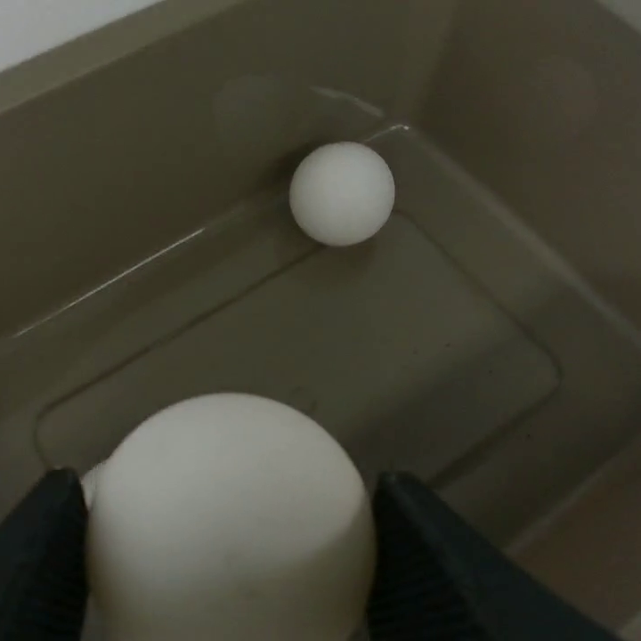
What distance separates the ball at <341, 192> from the camera (centimetres)? Return JSON.
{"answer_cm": 30.2}
Would the ball at <341, 192> go between two walls 6.8cm apart? Return JSON.
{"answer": true}
